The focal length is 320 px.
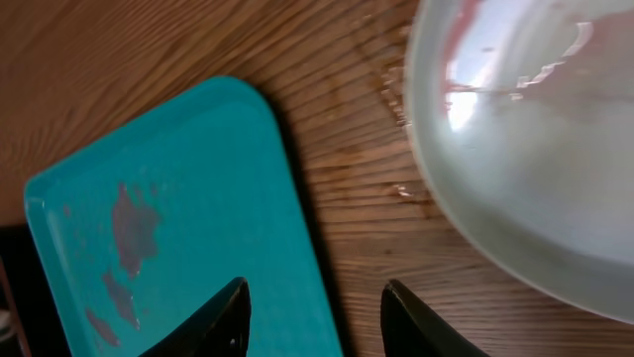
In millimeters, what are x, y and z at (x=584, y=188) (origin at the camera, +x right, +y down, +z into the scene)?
(119, 5, 139)

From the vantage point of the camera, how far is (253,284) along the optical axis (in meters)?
0.253

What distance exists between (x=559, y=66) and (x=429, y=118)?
0.056 m

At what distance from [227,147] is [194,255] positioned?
0.107m

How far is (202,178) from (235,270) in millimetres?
78

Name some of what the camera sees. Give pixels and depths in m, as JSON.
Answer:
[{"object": "plates", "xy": [495, 159], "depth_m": 0.152}]

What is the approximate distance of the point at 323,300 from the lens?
0.720ft

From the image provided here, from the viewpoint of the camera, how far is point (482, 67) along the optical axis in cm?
14.6

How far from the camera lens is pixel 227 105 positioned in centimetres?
23.4

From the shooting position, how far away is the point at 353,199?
202 millimetres

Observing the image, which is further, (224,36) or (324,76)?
(224,36)

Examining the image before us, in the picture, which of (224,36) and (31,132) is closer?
(224,36)

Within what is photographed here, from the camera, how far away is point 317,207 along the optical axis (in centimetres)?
21.6

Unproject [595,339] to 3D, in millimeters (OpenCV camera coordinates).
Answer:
(134, 77, 152)

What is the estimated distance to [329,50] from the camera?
7.62 inches

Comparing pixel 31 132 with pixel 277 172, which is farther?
pixel 31 132

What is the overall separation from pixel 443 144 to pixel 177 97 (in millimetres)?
188

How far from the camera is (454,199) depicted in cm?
15.2
